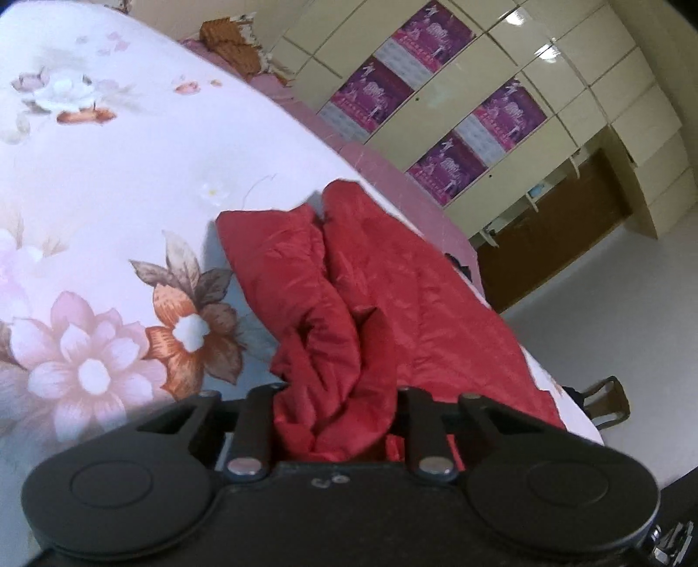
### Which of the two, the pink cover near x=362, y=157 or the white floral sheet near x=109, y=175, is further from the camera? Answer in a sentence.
The farther one is the pink cover.

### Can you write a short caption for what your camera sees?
A red piece of fabric lies on a floral sheet in front of a black gripper, with cream cabinets behind.

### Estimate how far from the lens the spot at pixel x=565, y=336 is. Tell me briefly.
Estimated at 2.47 metres.

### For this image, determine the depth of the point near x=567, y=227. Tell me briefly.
Roughly 2.54 metres.

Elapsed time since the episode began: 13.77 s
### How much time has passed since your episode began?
13.77 seconds have passed since the episode began.

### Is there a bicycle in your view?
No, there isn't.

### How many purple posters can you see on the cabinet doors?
Four posters

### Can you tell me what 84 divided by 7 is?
84 divided by 7 is 12.

